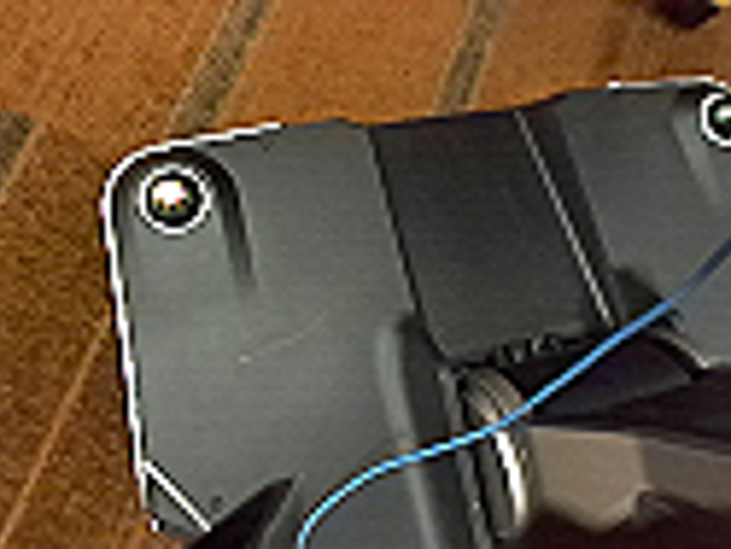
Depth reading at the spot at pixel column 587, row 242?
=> Roughly 0.498 m.
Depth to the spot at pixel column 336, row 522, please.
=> 0.406 m or so.
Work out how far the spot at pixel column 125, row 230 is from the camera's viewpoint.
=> About 0.415 m from the camera.
